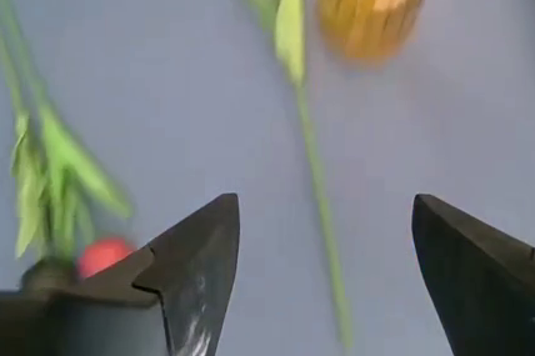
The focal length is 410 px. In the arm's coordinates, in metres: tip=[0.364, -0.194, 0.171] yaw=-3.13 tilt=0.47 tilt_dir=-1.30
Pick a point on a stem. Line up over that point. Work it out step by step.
Stem: at (325, 212)
Where the gripper would land: (338, 194)
Error right in the picture ≈ -0.009 m
Error up in the picture ≈ -0.013 m
Picture right, in the arm's axes = (cos(yaw), sin(yaw)) = (cos(-3.13), sin(-3.13)) = (-1.000, -0.012)
Picture up, in the arm's axes = (-sin(yaw), cos(yaw)) = (0.012, -1.000)
Move = error right * picture right + error up * picture up = -0.009 * (-1.000, -0.012) + (-0.013) * (0.012, -1.000) = (0.009, 0.013) m
New position = tip + move = (0.364, -0.194) + (0.009, 0.013) = (0.373, -0.181) m
Length of the move = sqrt(0.009^2 + 0.013^2) = 0.016 m
Lined up to begin with (within 0.02 m)? 0.016 < 0.02, so yes
